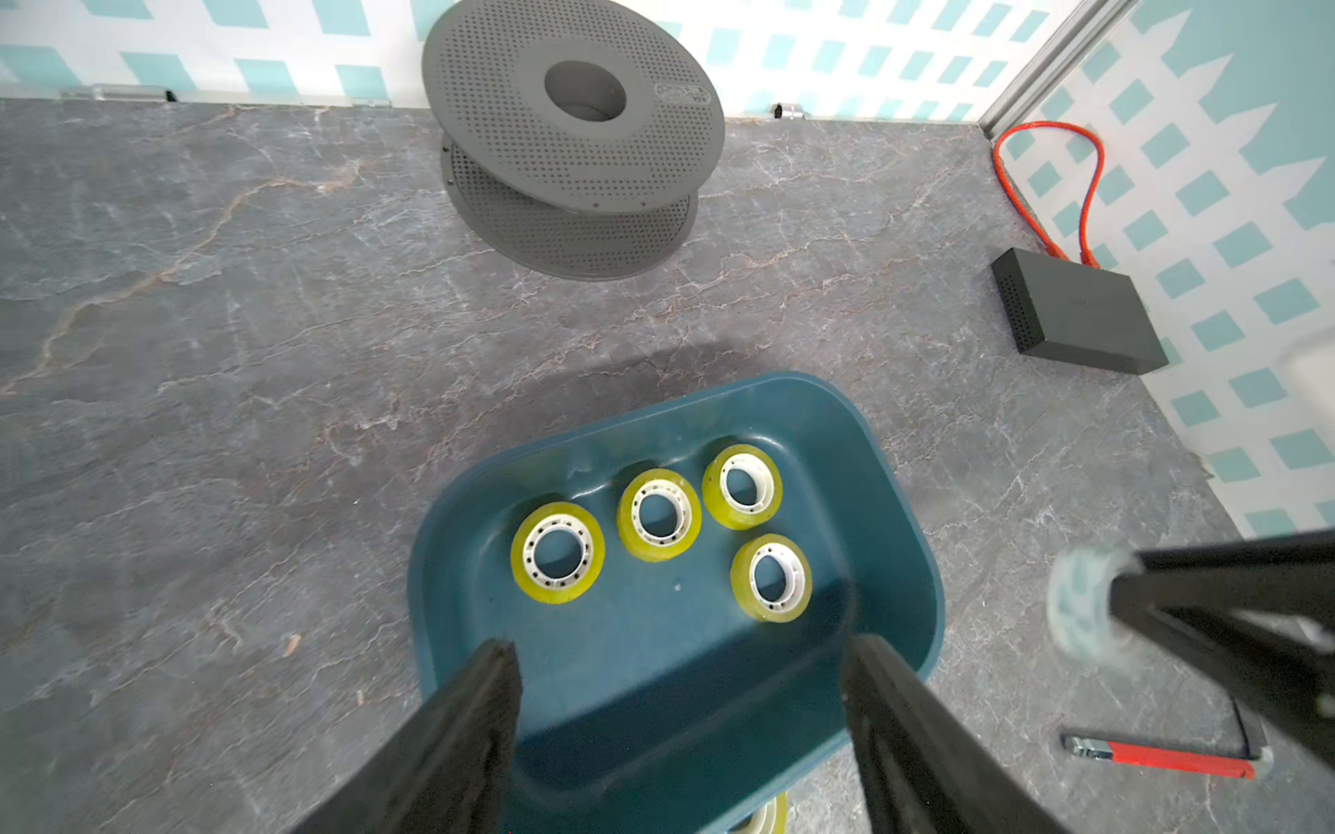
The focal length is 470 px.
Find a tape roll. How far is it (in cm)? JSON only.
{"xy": [563, 516], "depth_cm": 25.6}
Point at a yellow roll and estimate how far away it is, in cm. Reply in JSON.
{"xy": [660, 481], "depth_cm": 27.7}
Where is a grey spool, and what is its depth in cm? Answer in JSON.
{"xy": [572, 99], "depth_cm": 33.3}
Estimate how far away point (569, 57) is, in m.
0.322
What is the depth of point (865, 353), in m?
0.385
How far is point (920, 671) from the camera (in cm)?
22.9
